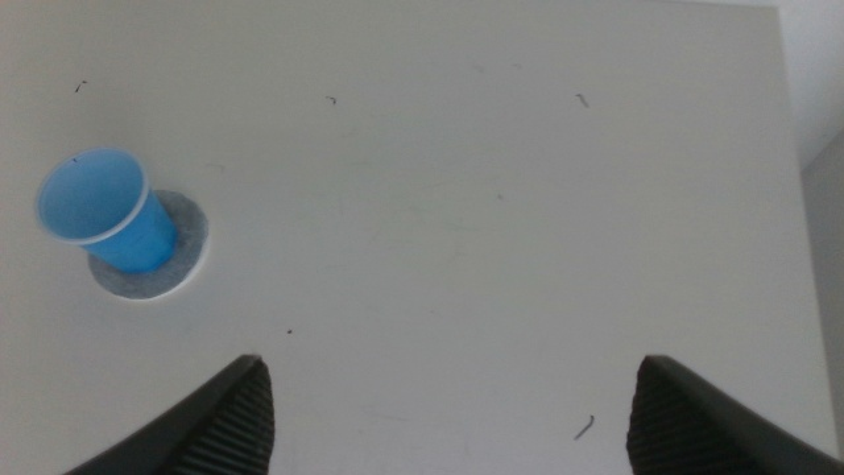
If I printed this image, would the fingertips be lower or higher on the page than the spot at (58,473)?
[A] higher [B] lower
[A] higher
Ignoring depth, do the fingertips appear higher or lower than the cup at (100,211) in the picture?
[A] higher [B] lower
[B] lower
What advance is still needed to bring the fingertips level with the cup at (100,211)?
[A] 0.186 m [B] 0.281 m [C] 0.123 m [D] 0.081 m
[B] 0.281 m
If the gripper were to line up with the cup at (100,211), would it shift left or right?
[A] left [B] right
[A] left
